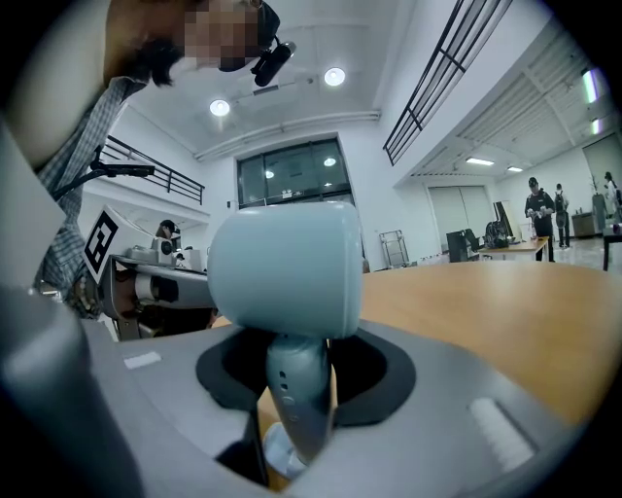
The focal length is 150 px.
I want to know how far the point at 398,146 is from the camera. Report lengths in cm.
Approx. 255.5 cm.
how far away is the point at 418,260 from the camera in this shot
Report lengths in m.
Approx. 2.864 m.
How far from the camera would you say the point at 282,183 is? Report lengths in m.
Approx. 3.483 m.
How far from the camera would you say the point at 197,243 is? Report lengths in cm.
Approx. 332.3 cm.
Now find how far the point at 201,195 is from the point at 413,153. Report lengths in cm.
Approx. 492.5 cm.
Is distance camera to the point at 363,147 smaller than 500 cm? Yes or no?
Yes.
